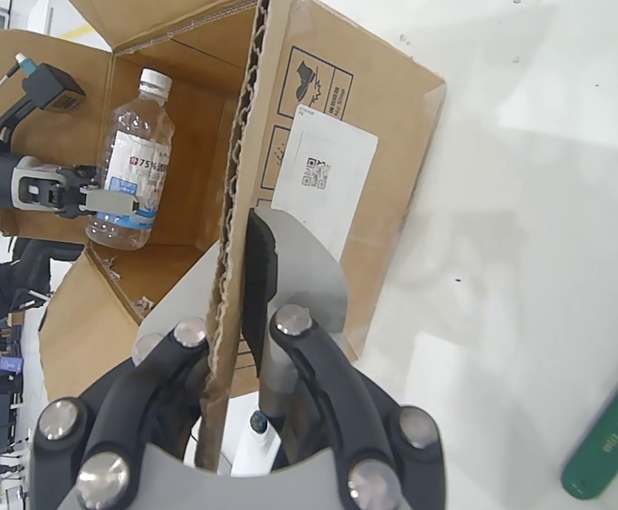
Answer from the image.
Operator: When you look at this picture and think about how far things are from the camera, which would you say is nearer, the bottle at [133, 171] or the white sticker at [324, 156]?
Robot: white sticker
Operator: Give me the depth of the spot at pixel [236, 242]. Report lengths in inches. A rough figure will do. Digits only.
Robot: 4
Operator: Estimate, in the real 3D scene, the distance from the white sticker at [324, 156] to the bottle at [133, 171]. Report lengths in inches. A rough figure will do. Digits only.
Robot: 9
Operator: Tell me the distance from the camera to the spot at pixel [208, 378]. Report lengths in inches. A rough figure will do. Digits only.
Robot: 3
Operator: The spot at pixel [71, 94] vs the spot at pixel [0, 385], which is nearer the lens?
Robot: spot at pixel [71, 94]
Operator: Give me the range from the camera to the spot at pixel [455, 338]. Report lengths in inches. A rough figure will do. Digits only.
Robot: 11
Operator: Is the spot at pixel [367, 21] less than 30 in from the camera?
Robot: yes
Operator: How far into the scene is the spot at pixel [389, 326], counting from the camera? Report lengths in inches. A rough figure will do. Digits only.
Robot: 12
